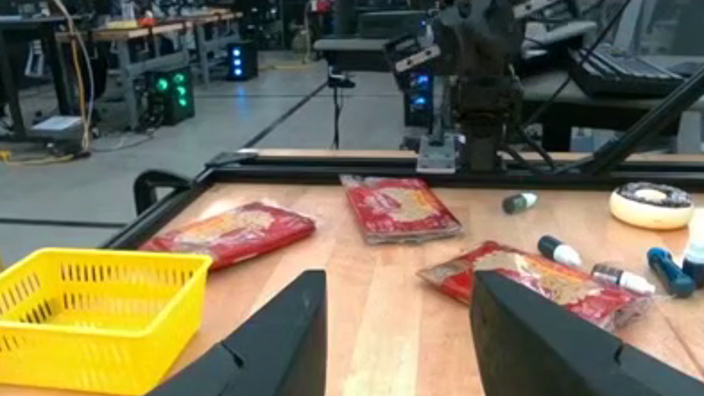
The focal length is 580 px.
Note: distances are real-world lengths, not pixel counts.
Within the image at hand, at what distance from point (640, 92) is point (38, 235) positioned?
8.647ft

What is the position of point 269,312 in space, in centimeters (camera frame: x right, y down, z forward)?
(-1.2, 1.7, 8.6)

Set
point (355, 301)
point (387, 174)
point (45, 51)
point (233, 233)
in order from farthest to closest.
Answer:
point (45, 51) → point (387, 174) → point (233, 233) → point (355, 301)

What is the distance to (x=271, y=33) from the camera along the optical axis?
5581mm

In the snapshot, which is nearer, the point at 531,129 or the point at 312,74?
the point at 531,129

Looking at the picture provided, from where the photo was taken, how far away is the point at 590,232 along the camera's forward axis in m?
0.606

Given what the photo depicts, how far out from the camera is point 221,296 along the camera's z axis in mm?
502

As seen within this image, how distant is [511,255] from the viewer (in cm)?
50.5

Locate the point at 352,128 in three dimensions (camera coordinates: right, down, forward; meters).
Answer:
(-0.002, -0.471, 3.912)

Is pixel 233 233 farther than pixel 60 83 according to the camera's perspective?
No

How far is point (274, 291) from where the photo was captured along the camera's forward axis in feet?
1.672

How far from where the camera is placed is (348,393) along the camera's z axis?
37.7 cm

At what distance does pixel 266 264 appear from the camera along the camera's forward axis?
0.560 m

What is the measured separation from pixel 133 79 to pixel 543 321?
181.59 inches

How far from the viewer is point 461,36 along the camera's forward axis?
0.529 m

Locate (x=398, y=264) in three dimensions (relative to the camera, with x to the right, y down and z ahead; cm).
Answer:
(4.4, 6.3, 55.2)

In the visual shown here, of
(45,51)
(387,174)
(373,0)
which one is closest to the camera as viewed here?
(387,174)

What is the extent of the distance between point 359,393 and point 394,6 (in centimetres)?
100.1

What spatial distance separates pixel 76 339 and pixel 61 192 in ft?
10.608

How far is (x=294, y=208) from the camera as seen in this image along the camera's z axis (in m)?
0.694

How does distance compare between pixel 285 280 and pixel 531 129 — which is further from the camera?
pixel 531 129

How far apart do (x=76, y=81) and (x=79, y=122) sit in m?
0.370

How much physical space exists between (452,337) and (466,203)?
289mm
